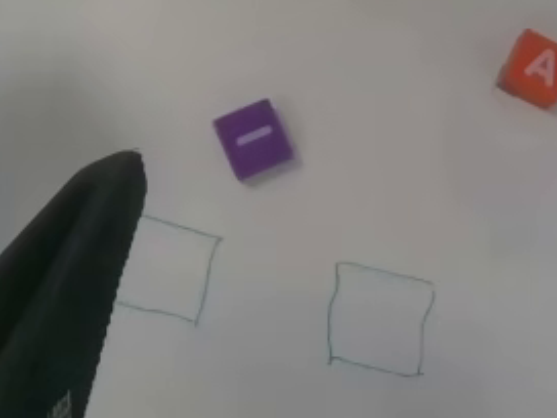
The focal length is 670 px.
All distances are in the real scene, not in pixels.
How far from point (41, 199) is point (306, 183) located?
0.129 metres

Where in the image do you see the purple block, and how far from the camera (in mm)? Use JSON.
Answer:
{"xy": [250, 140], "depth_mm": 322}

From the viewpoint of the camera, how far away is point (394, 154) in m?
0.337

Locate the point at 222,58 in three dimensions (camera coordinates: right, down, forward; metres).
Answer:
(-0.028, -0.077, 0.343)

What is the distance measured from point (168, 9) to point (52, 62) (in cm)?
6.4

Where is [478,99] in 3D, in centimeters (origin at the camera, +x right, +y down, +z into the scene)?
(10.5, -5.7, 34.0)

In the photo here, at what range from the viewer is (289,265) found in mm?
331

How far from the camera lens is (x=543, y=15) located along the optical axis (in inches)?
13.57

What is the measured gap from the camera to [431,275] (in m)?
0.329

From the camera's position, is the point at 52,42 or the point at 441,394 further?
the point at 52,42

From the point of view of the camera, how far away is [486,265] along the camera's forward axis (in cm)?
32.9

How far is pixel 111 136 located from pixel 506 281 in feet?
0.693

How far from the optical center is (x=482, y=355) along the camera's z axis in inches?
12.76

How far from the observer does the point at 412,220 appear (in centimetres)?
33.2

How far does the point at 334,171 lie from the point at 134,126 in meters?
0.103

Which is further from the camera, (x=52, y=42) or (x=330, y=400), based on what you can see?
(x=52, y=42)

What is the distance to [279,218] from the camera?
0.333 meters
